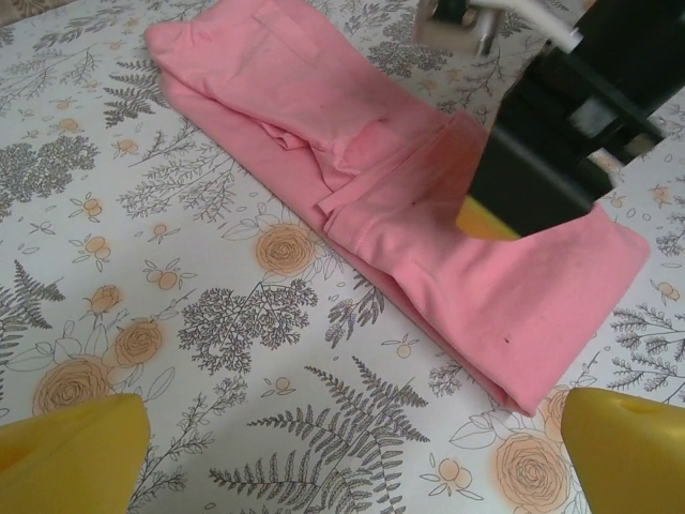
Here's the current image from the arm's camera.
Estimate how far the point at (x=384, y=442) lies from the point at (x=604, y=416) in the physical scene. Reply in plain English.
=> The distance is about 160 mm.
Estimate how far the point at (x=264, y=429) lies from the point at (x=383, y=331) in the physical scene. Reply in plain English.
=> The distance is about 88 mm.
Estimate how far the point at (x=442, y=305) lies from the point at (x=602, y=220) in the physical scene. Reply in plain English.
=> The distance is about 138 mm.
